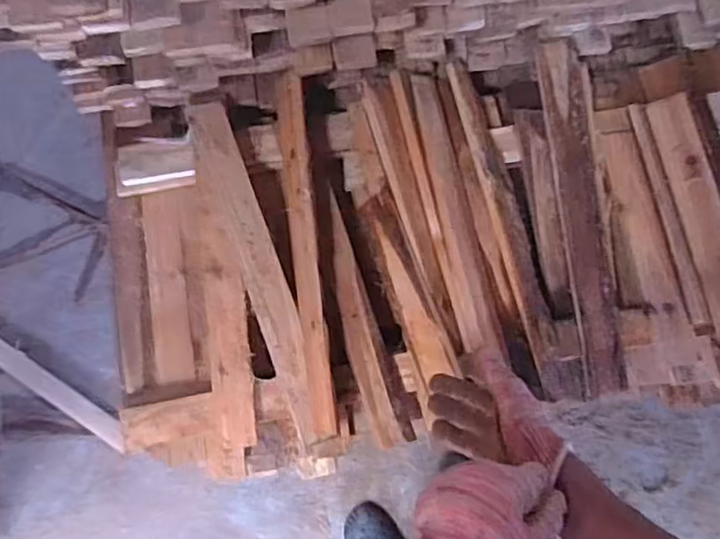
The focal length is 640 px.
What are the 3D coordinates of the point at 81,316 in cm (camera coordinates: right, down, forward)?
(-59.2, 10.1, 135.2)

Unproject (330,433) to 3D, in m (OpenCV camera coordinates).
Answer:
(-0.037, 0.208, 0.806)

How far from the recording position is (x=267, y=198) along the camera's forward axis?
0.950 m

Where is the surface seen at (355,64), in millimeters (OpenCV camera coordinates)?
(-6, -282, 876)

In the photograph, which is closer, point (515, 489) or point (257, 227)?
point (515, 489)

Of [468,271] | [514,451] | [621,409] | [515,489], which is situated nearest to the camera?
[515,489]

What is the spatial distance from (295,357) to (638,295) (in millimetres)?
492

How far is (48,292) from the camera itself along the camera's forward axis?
134.7cm

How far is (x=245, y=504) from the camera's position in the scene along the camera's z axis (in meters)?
1.272

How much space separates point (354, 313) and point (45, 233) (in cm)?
83.9

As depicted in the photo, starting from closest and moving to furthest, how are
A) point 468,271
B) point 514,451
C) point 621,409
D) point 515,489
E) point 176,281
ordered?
1. point 515,489
2. point 514,451
3. point 468,271
4. point 176,281
5. point 621,409

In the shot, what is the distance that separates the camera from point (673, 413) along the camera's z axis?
1.307 metres

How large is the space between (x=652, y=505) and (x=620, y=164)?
0.693 meters

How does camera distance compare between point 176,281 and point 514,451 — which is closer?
point 514,451

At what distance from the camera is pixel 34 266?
1.351 m

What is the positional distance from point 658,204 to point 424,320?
1.242 ft

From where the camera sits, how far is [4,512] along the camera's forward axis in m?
1.268

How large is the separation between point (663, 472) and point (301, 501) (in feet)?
2.395

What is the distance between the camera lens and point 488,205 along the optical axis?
891mm

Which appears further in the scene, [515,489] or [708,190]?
[708,190]

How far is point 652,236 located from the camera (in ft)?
2.960

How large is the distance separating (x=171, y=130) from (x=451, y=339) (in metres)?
0.528

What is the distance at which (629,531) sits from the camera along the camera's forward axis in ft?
1.516
